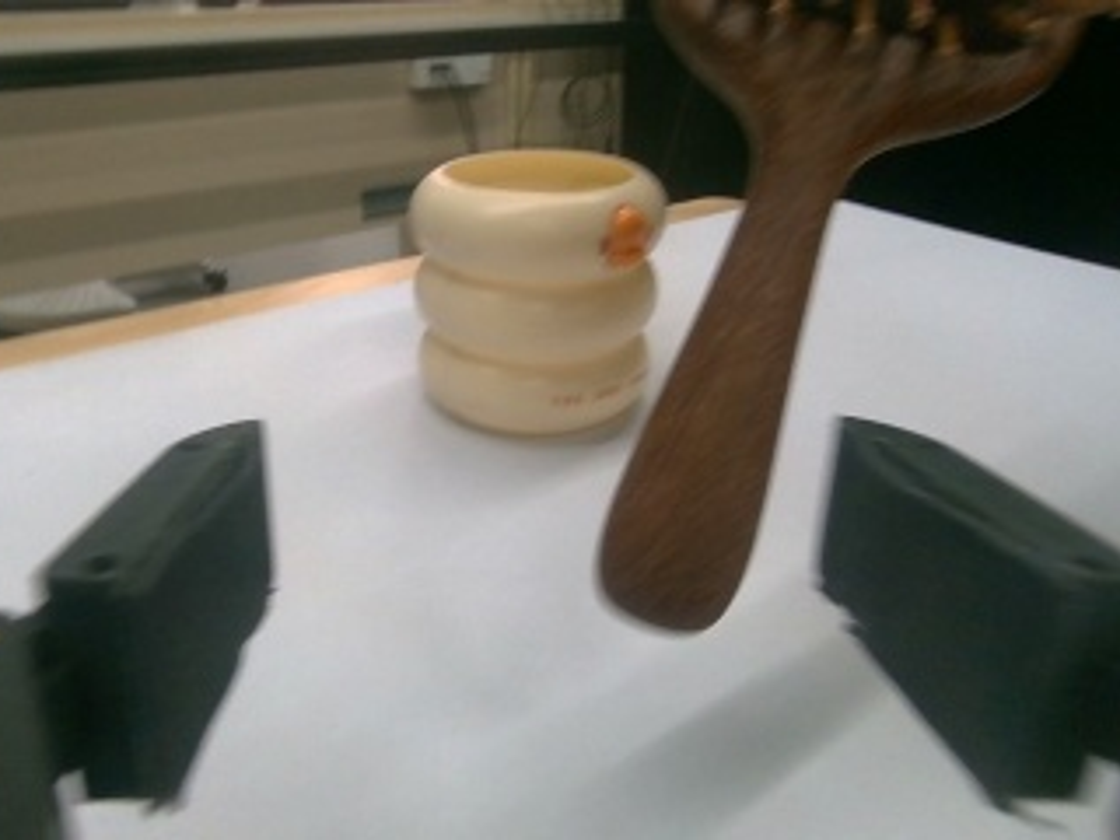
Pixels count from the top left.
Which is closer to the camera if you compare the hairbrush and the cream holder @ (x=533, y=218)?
The hairbrush
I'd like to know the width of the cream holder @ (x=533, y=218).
92 mm
